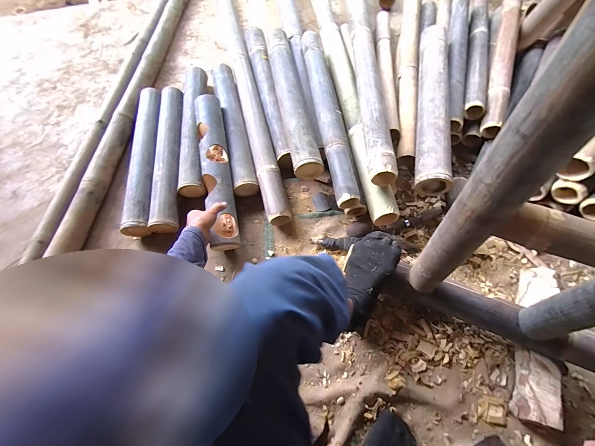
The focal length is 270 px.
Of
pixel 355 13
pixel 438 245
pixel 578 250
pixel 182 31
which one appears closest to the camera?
pixel 578 250

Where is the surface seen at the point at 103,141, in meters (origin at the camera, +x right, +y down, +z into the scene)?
(-0.613, -0.257, 0.849)

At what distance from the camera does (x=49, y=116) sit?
984 mm

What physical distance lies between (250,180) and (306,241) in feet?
0.78

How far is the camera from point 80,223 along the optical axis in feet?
2.50

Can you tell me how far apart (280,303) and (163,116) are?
0.85m

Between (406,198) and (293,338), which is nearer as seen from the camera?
(293,338)

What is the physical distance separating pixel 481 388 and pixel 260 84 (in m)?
1.06

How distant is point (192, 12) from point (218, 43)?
221 millimetres

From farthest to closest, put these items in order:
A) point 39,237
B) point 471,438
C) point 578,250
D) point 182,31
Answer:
point 182,31, point 39,237, point 471,438, point 578,250

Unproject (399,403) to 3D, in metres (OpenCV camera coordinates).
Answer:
(0.226, 0.402, 0.596)

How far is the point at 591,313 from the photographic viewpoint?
401 millimetres

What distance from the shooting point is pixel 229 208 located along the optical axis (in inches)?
28.99

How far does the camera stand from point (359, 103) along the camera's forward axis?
2.575 ft

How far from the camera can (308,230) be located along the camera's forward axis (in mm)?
766

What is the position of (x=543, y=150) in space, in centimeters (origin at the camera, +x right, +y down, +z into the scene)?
(22.3, -6.6, 24.3)

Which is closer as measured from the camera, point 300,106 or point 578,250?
point 578,250

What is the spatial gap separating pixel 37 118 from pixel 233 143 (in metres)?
0.76

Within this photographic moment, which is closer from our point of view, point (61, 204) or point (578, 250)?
point (578, 250)

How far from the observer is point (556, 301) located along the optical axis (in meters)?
0.45

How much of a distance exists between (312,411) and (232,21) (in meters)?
1.35

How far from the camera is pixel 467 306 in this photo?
57.6cm

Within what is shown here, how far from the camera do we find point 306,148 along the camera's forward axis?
0.70 m
